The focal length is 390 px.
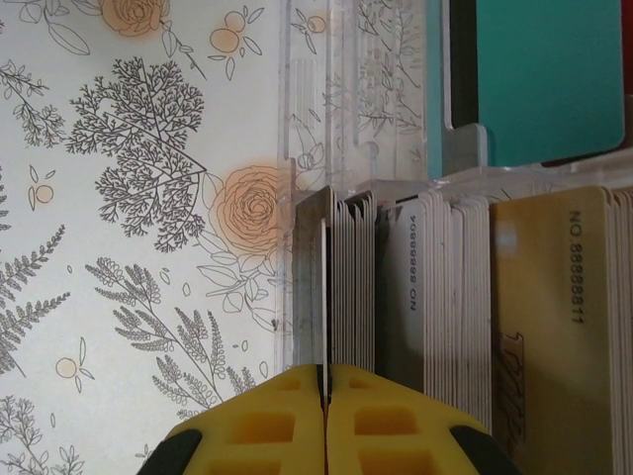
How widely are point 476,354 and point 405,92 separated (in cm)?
12.8

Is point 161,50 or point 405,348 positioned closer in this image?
point 405,348

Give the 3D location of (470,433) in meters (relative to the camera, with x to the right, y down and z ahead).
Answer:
(0.024, 0.031, 0.061)

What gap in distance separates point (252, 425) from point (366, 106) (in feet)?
0.48

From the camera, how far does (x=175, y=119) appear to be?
6.64 inches

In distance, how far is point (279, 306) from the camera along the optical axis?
0.17 metres

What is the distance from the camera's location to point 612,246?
77 mm

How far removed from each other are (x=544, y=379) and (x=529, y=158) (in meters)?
0.06

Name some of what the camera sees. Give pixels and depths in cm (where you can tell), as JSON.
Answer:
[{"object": "thin card", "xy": [323, 298]}, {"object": "clear rack", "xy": [326, 110]}, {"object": "tan card", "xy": [564, 328], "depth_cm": 8.6}, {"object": "teal card", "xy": [549, 80], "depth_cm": 9.9}]

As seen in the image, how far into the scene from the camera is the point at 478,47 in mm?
115

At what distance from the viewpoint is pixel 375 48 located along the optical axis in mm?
179

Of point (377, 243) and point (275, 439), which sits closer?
point (275, 439)

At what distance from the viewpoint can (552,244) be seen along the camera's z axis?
3.50 inches

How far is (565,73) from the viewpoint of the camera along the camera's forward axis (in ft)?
0.31

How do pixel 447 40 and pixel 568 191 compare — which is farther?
pixel 447 40

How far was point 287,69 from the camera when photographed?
174 millimetres

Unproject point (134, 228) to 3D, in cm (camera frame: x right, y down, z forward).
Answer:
(-7.9, -0.4, 16.5)

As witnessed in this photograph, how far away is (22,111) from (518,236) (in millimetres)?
197
